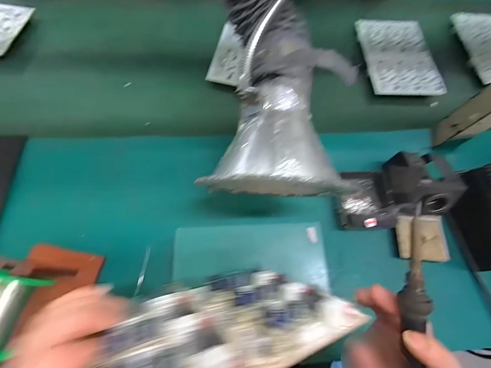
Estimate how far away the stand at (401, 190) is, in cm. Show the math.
Opposite edges: (336, 213), (462, 180)
Real span ≈ 20.1 cm
Apparent span = √((462 - 336)² + (213 - 180)²) = 130 px
Focal length ≈ 240 px
Distance from the camera = focal length · real span / apparent span = 240 · 20.1 / 130 = 37.1 cm
